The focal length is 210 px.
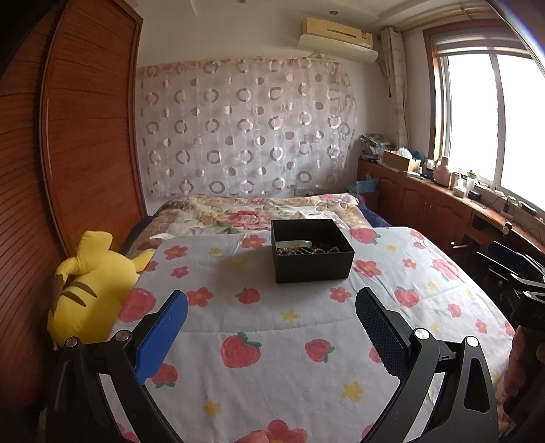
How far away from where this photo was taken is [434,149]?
1.443 meters

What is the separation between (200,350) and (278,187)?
6.890 feet

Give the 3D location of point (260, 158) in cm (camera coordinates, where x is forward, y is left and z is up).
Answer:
(204.9, 12.0, 74.6)

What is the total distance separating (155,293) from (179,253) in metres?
0.123

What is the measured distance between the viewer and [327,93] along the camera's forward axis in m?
1.788

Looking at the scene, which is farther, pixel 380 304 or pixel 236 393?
pixel 236 393

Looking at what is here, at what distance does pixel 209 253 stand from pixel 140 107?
7.025 feet

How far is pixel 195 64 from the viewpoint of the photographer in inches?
58.40

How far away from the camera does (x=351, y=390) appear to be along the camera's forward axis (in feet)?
0.551

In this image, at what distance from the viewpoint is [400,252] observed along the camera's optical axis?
408mm

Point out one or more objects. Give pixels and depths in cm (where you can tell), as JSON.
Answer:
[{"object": "wooden wardrobe", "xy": [85, 136]}, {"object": "floral quilt", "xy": [238, 212], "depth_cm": 129.5}]

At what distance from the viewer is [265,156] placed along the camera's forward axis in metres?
2.044

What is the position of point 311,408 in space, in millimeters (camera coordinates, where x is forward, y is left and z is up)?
(155, -40, -180)

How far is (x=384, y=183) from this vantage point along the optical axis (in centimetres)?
177.7

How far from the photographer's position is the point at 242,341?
9.25 inches

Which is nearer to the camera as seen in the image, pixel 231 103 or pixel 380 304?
pixel 380 304

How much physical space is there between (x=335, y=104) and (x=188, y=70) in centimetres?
156.1

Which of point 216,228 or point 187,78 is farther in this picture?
point 187,78
